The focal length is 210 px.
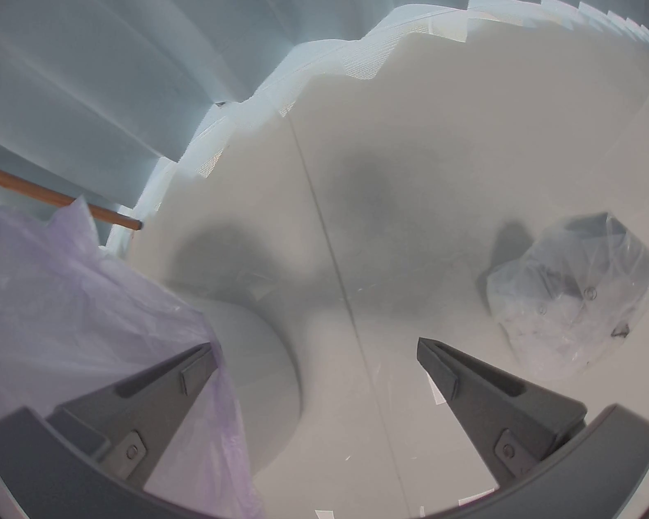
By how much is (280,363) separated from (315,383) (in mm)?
37

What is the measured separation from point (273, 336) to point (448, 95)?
34.1 cm

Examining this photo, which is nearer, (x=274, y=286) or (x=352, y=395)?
(x=352, y=395)

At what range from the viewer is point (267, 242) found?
239 mm

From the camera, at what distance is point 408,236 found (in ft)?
0.595

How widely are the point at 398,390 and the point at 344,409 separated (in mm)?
52

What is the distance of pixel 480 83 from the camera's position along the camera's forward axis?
0.175 metres

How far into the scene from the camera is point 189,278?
0.284 meters

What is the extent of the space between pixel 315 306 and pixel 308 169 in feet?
0.516

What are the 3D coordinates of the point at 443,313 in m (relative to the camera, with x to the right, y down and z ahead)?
(0.096, 0.045, 0.158)

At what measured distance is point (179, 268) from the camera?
0.985ft

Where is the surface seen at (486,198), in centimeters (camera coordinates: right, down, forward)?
(14.7, -5.3, 15.9)

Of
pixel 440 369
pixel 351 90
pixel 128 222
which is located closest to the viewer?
pixel 440 369

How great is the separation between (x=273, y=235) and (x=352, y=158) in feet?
0.409

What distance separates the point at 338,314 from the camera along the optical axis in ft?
0.627

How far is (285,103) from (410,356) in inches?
15.28

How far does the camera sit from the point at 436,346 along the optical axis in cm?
8.5

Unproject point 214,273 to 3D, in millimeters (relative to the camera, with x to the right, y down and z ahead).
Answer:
(-147, 20, 264)

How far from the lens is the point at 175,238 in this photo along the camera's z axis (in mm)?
324

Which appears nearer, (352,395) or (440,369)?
(440,369)

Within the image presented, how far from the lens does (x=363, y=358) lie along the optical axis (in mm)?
173

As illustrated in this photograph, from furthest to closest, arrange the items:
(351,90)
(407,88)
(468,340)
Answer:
(351,90)
(407,88)
(468,340)

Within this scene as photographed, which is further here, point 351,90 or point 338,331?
point 351,90
